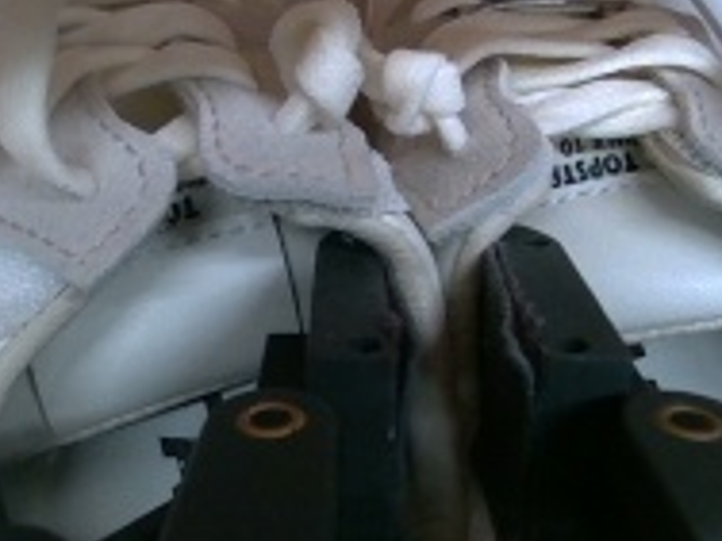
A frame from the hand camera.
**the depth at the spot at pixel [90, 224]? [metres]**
Somewhere near 0.087 m.

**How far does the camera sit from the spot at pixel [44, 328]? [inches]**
It's 3.4 in away.

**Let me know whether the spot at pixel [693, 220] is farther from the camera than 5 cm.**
yes

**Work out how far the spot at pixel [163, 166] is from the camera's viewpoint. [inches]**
I'd say 3.5 in.

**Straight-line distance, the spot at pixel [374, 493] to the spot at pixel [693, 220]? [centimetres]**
Looks like 5.8 cm.

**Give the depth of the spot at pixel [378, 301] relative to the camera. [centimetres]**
The camera is 8.6 cm from the spot at pixel [378, 301].

